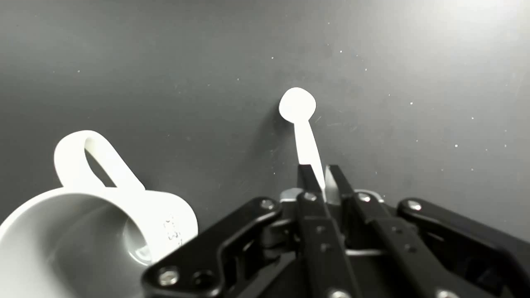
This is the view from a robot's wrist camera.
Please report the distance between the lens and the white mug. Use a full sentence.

The depth at the white mug is 23.2cm.

